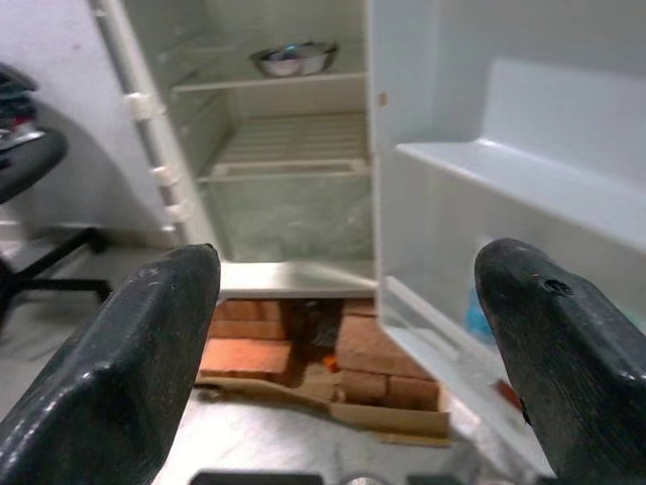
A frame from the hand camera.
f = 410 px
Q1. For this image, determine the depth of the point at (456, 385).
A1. 23.3 inches

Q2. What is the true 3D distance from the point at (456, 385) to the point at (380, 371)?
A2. 10.2 inches

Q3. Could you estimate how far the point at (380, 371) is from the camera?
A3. 32.8 inches

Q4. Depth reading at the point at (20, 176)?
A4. 40.1 inches

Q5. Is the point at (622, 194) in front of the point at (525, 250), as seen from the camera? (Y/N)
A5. N

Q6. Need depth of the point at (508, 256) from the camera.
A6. 3.5 inches

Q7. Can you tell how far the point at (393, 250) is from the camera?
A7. 24.1 inches

